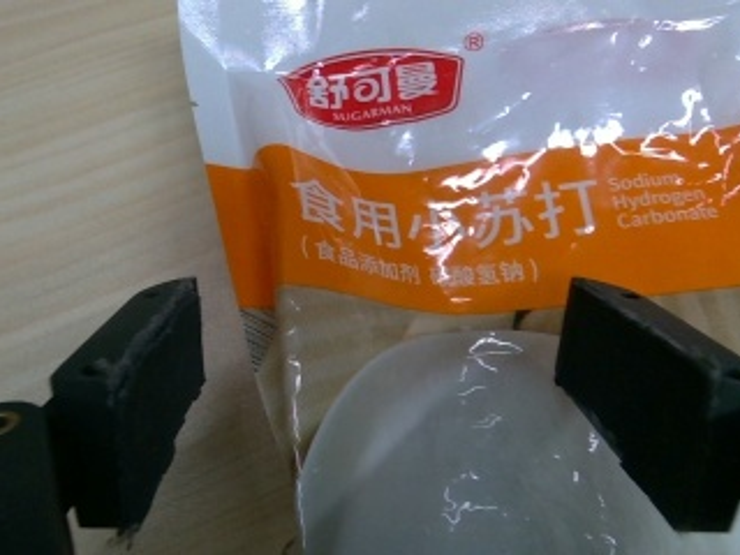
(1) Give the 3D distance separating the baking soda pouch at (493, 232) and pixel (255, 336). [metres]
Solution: Approx. 0.063 m
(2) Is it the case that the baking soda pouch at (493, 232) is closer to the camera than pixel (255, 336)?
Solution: No
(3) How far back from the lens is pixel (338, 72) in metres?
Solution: Approx. 0.131 m
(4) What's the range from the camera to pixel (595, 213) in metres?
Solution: Approx. 0.128 m
